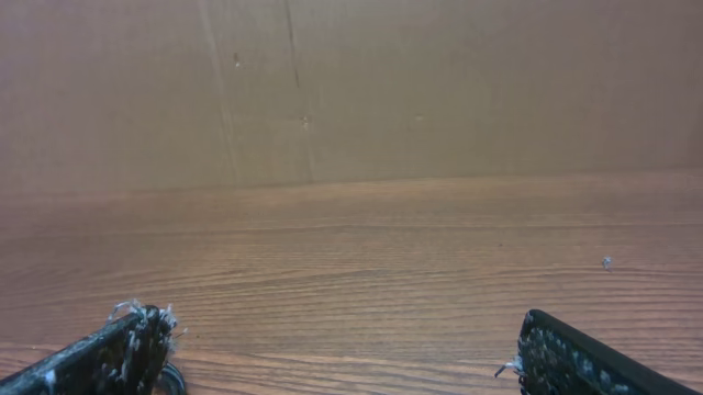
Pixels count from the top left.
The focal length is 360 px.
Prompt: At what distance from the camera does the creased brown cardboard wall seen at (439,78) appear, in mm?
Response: 543 mm.

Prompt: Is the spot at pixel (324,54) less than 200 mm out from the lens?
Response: No.

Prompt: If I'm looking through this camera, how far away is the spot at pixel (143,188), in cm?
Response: 70.3 cm.

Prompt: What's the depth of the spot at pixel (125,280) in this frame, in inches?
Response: 17.3 in.

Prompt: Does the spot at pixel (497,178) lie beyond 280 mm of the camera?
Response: Yes.

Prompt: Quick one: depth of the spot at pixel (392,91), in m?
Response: 0.562 m.

